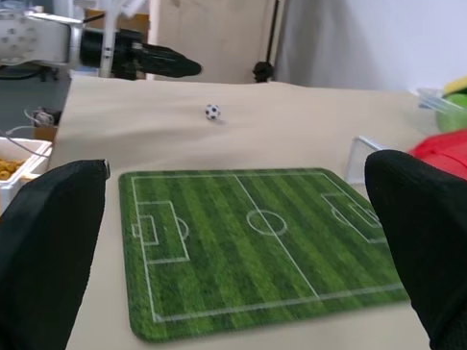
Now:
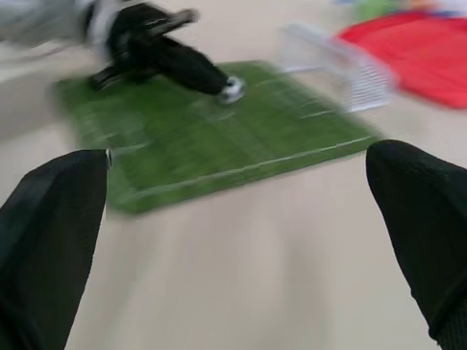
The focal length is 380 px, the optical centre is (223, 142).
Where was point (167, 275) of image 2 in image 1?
out of view
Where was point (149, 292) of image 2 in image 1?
out of view
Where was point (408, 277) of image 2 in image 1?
on the gripper
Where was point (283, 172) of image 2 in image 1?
[331, 314]
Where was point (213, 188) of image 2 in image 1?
[249, 324]
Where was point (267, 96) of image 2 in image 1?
[326, 212]
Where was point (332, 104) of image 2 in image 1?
hidden
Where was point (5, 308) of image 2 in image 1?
on the gripper
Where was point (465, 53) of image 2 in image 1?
out of view
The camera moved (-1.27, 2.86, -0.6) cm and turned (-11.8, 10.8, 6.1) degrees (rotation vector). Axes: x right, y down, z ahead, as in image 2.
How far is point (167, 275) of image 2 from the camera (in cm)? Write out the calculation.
Match in image 1: out of view, so can't triangulate
Depth: about 17.7 cm
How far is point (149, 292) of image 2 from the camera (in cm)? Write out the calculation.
Match in image 1: out of view, so can't triangulate
Depth: about 16.8 cm
